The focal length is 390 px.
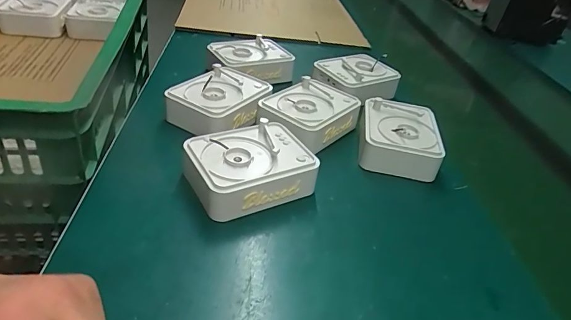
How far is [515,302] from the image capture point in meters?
0.34

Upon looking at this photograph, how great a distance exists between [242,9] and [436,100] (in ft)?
1.82

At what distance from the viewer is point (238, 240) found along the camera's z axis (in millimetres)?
374

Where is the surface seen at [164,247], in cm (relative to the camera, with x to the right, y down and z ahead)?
(-11.0, 8.0, 35.8)

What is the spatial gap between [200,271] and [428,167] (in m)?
0.29

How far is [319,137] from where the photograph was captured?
484 mm

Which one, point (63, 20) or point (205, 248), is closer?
point (205, 248)

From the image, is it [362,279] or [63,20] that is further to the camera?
[63,20]

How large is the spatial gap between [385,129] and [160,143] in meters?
0.28

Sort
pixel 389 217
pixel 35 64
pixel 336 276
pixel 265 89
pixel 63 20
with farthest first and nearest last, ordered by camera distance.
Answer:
pixel 63 20
pixel 35 64
pixel 265 89
pixel 389 217
pixel 336 276

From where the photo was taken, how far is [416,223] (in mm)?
423

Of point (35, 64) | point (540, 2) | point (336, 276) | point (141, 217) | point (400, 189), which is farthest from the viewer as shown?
point (540, 2)

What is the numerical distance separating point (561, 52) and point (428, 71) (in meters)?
0.50

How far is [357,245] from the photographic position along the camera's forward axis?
0.39m

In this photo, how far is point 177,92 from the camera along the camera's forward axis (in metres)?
0.50

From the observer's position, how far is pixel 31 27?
691mm

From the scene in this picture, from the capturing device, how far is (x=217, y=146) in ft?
1.34

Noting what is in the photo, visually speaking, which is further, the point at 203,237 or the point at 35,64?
the point at 35,64

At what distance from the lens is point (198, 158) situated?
39.6 cm

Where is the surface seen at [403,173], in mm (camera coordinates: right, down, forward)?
(145, 17, 481)

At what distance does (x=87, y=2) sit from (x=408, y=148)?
0.68 m

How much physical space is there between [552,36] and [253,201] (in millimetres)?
1082

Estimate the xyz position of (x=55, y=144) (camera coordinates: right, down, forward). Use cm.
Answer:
(-23.6, -1.6, 40.2)
